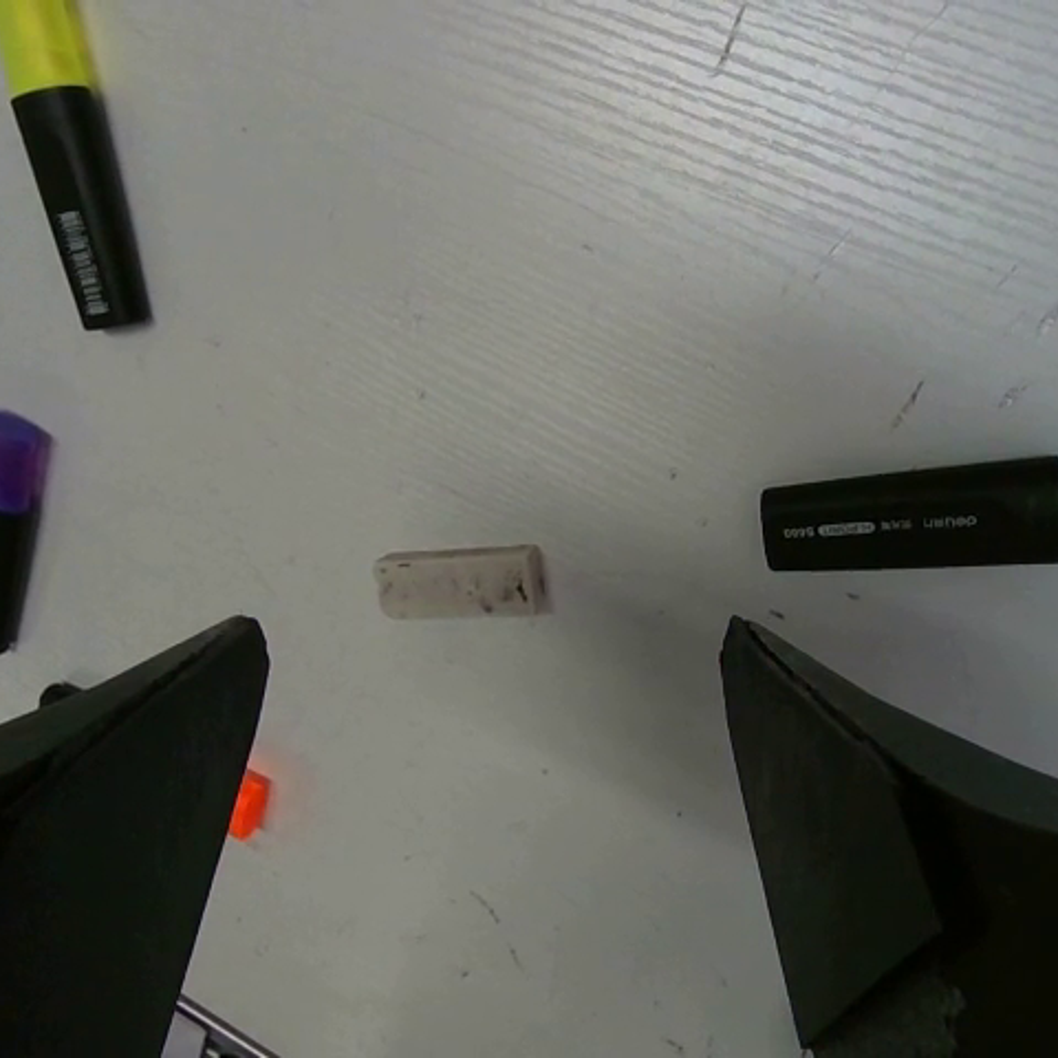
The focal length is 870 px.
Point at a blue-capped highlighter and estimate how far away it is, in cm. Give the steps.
Pixel: (1054, 508)
Opposite edges: (989, 464), (994, 563)
Size in the image = sqrt((994 - 989)^2 + (563 - 464)^2) = 99 px
Real size: about 2.5 cm
Depth = focal length * real size / size in the image = 870 * 2.5 / 99 = 22.0 cm
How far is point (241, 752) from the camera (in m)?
0.139
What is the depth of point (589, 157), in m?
0.233
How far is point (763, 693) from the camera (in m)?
0.126
